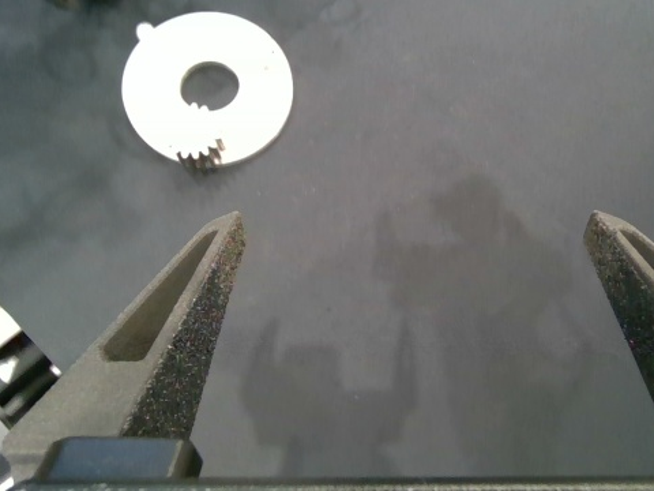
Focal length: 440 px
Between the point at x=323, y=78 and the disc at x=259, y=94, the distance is 0.059 meters.
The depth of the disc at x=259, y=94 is 0.382 meters.
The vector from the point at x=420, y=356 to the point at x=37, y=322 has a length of 0.291 meters.
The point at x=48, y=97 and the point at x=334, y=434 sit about 0.358 meters from each other.
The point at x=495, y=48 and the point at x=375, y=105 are 0.132 meters apart.
